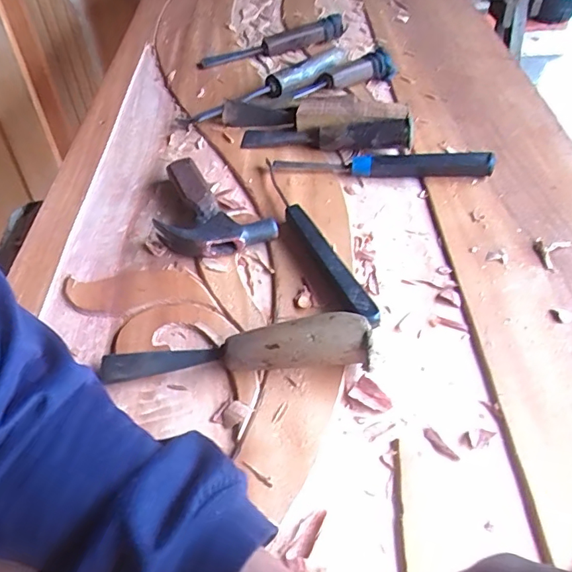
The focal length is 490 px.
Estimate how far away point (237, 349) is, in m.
0.350
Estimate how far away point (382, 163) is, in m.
0.514
